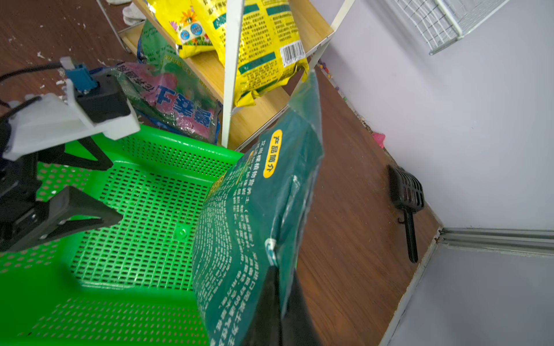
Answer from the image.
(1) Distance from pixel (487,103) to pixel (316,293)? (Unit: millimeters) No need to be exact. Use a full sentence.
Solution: The Euclidean distance from pixel (316,293) to pixel (487,103) measures 471 millimetres.
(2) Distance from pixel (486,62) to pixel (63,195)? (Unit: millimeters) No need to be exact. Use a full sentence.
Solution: The Euclidean distance from pixel (63,195) to pixel (486,62) measures 598 millimetres.
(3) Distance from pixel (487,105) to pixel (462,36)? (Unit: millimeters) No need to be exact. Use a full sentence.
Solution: The Euclidean distance from pixel (462,36) to pixel (487,105) measures 240 millimetres.
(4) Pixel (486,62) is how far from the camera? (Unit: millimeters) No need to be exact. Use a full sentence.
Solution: The camera sees pixel (486,62) at a depth of 334 millimetres.
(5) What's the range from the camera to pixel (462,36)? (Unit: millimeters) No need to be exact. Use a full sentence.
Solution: Pixel (462,36) sits 210 millimetres from the camera.
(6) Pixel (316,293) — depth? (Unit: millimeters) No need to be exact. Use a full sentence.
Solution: Pixel (316,293) is at a depth of 401 millimetres.
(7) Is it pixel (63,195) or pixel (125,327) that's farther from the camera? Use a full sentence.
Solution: Of pixel (63,195) and pixel (125,327), the more distant from the viewpoint is pixel (125,327).
